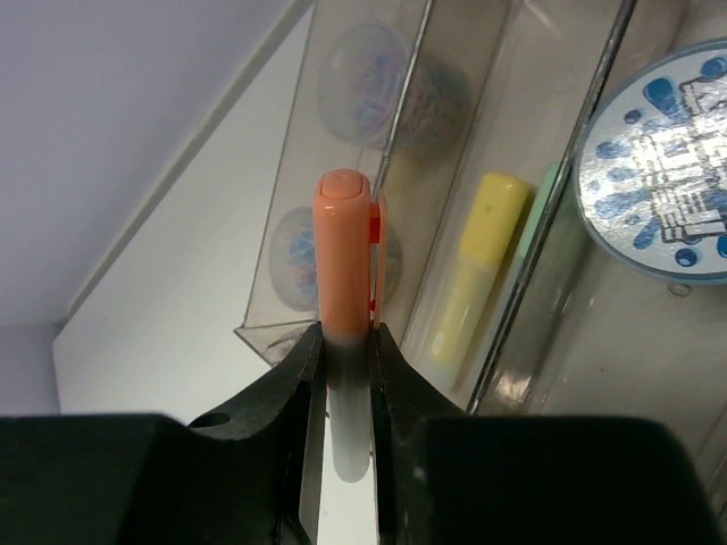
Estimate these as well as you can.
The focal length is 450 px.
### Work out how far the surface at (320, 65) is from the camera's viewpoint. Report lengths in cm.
approximately 25 centimetres

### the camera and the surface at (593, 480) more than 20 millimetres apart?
yes

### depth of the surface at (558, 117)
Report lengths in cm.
approximately 20 centimetres

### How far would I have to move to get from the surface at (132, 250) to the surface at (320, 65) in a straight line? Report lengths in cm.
approximately 45 centimetres

